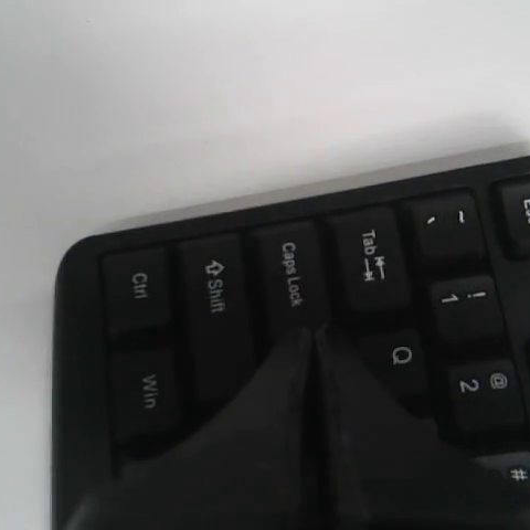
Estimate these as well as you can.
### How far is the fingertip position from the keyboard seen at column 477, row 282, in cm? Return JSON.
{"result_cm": 4.6}

